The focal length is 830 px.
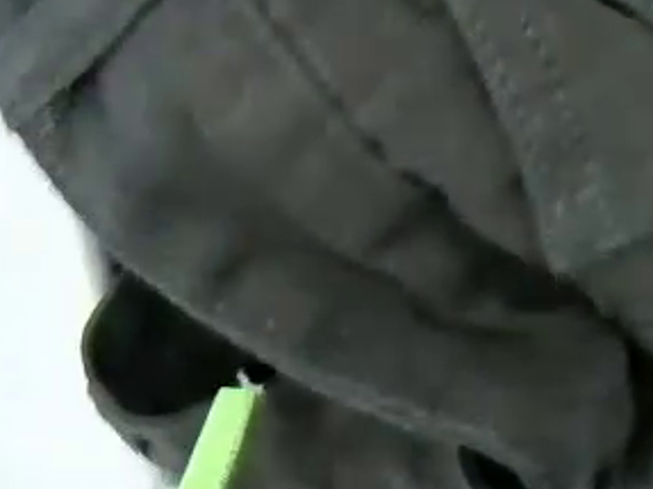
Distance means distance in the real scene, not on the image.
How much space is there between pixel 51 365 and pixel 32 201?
33.6 centimetres

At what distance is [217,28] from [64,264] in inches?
54.11

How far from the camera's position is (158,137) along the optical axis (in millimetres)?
110

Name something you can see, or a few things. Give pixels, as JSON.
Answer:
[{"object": "black garment", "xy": [472, 148]}]

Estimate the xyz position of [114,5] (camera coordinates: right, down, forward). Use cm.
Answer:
(-3.0, -3.2, 10.8)

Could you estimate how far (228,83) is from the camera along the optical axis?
10.7 centimetres

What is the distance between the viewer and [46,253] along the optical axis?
1.401 meters

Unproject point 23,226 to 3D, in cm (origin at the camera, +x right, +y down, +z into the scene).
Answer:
(-53.2, -2.2, 138.3)

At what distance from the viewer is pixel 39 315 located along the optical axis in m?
1.460

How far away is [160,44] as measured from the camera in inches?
4.25

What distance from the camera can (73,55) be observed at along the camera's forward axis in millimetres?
109

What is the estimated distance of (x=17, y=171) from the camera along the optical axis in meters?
1.339

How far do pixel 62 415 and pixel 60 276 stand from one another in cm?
31.7

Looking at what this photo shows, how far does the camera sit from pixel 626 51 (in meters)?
0.102
